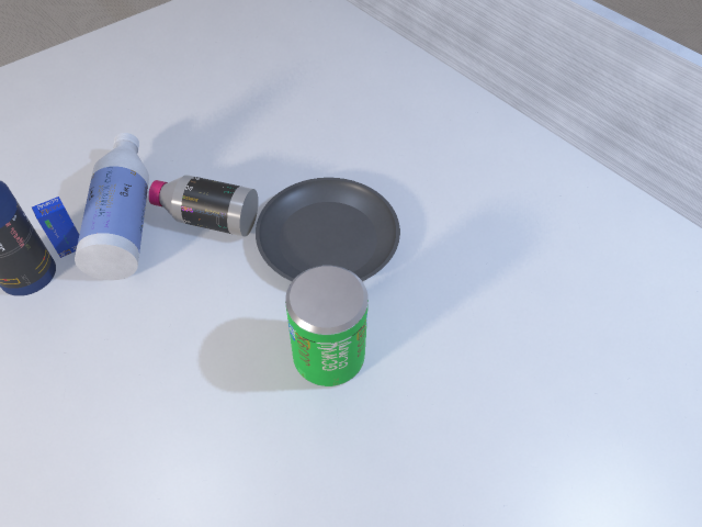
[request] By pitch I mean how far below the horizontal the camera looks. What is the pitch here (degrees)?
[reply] 53
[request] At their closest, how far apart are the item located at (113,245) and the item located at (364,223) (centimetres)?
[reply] 12.7
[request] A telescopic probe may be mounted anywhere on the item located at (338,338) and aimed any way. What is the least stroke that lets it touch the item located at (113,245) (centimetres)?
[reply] 19.4
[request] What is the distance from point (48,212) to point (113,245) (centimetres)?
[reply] 8.4
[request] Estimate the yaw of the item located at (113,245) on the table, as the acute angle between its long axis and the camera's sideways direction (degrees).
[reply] 84
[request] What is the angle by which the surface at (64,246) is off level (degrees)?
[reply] 90
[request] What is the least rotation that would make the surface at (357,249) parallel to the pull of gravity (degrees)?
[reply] 90
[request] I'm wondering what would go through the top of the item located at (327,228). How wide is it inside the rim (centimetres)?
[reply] 15.9
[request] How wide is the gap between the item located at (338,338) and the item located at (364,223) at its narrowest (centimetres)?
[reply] 3.4
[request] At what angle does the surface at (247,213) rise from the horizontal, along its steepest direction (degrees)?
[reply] 90
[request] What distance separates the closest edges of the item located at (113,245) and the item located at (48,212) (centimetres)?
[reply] 0.8
